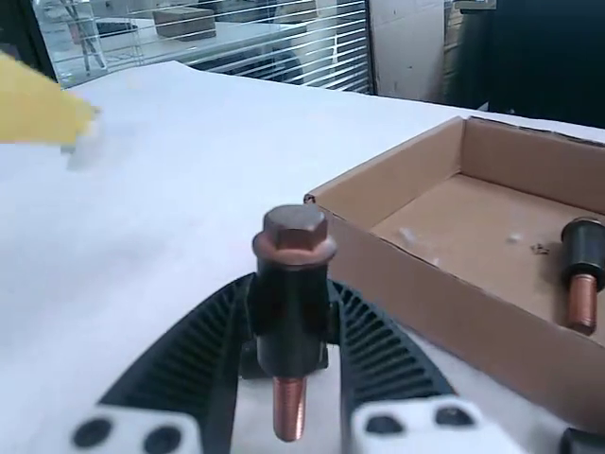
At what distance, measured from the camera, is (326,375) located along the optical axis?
0.174 meters

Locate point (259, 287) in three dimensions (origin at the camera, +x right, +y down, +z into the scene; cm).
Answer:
(-1.3, 1.5, 10.6)

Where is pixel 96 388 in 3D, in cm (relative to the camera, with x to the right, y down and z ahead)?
(-8.7, 6.5, 17.4)

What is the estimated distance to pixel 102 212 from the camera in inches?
11.71

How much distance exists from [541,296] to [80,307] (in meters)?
0.224

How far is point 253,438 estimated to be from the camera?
6.00 inches

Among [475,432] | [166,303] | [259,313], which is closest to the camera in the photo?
[475,432]

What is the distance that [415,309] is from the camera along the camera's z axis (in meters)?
0.178

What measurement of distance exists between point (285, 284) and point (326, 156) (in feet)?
0.892

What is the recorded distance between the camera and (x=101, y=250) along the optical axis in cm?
25.8

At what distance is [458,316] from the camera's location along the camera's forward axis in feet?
0.531

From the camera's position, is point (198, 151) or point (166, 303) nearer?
point (166, 303)

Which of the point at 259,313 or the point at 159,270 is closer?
the point at 259,313

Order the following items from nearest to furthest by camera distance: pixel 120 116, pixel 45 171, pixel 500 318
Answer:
pixel 500 318 < pixel 45 171 < pixel 120 116

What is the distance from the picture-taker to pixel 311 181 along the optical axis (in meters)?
0.324

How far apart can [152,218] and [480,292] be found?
0.217 meters

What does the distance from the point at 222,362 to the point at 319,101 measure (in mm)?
443

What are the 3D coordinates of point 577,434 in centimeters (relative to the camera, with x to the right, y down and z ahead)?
(8.4, 6.5, 13.4)

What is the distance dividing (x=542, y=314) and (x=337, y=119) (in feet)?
0.986

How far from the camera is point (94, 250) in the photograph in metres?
0.258

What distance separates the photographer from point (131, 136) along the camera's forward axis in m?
0.426

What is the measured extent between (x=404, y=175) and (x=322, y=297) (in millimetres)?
161

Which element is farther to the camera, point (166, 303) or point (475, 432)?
point (166, 303)
